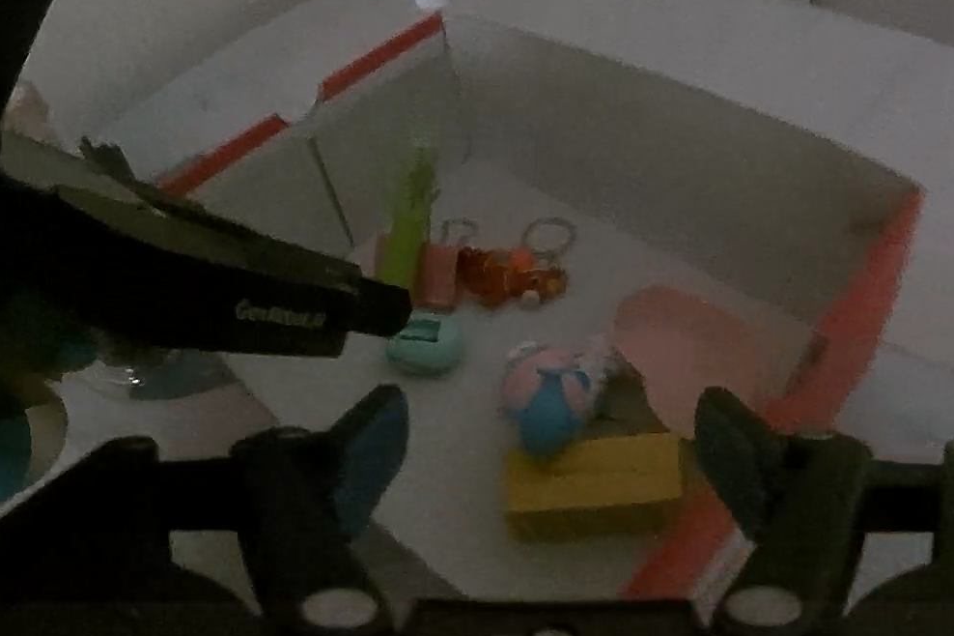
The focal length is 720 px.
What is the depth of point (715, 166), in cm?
32.2
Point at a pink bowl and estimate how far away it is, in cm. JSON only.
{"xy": [685, 348], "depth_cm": 29.7}
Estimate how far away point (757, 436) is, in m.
0.105
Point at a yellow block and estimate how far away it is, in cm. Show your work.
Location: (594, 487)
Opposite edges: (505, 495), (682, 479)
Span in the image = √((682 - 505)² + (495 - 479)²) = 178 px
Real span ≈ 6.7 cm
Distance from the camera = focal length × real span / span in the image = 720 × 6.7 / 178 = 27.1 cm
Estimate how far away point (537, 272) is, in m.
0.371
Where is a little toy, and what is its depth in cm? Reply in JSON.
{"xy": [550, 391], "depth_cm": 27.0}
